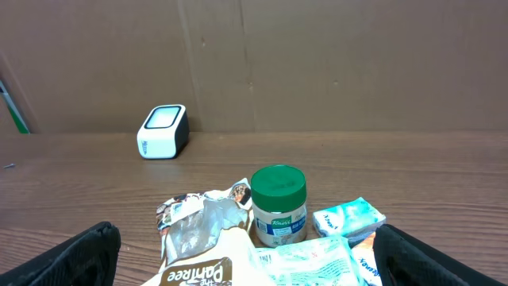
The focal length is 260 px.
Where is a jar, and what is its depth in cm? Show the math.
Location: (278, 182)
Opposite edges: (278, 165), (280, 244)
Apparent size = sqrt((280 - 278)^2 + (244 - 165)^2) = 79 px
Actual size ≈ 9.4 cm
Distance from the camera = focal length * actual size / apparent size = 260 * 9.4 / 79 = 30.9 cm
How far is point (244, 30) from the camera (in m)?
0.565
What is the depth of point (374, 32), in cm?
50.4
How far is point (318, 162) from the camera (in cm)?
48.8
